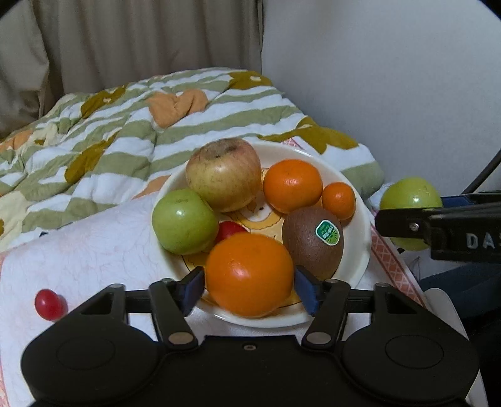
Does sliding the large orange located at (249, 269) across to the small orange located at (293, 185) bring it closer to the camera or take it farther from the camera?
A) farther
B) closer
A

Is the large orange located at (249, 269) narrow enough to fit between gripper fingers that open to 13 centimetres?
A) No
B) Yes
B

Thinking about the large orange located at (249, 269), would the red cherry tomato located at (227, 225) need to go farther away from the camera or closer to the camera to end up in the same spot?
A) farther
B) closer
B

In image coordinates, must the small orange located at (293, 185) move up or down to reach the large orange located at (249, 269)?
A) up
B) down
B

